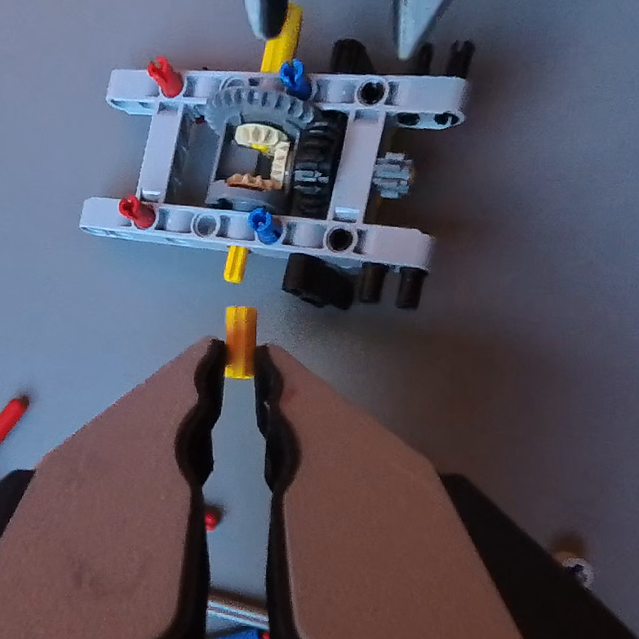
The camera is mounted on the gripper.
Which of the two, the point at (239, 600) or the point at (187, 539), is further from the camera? The point at (239, 600).
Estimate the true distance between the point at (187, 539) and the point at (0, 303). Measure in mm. 120 mm.
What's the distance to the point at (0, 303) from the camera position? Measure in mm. 171 mm.
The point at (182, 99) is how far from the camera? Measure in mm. 160 mm.
